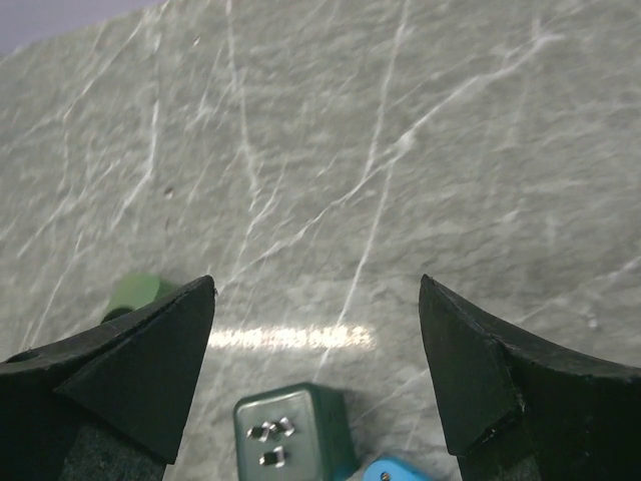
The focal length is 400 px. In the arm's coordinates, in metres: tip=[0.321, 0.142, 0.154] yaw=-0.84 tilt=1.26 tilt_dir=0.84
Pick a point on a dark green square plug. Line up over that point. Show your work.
Dark green square plug: at (292, 428)
Going straight down, the gripper lands at: (389, 335)
Gap right in the picture ~ -0.046 m
Gap up in the picture ~ -0.057 m
Picture right, in the arm's axes = (cos(yaw), sin(yaw)) = (cos(-0.84), sin(-0.84)) = (0.667, -0.745)
Picture up, in the arm's axes = (-sin(yaw), cos(yaw)) = (0.745, 0.667)
Move = gap right * picture right + gap up * picture up = -0.046 * (0.667, -0.745) + (-0.057) * (0.745, 0.667) = (-0.073, -0.004) m
Target = tip + move = (0.321, 0.142) + (-0.073, -0.004) = (0.248, 0.138) m
Distance to move = sqrt((-0.073)**2 + (-0.004)**2) = 0.073 m
Lined up to begin with (within 0.02 m)? 0.073 >= 0.02, so no
